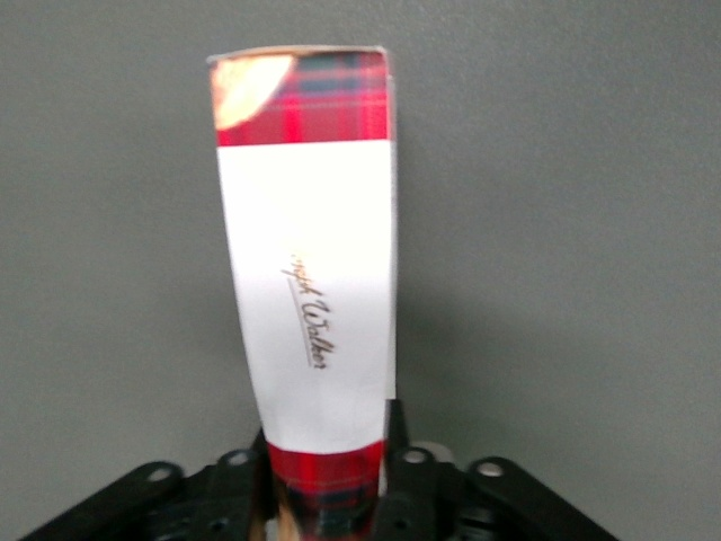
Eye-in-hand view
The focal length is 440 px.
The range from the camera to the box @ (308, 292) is 10.4 centimeters.
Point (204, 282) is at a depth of 19.4 centimeters.
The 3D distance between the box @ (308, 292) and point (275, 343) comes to 1.6 centimeters.
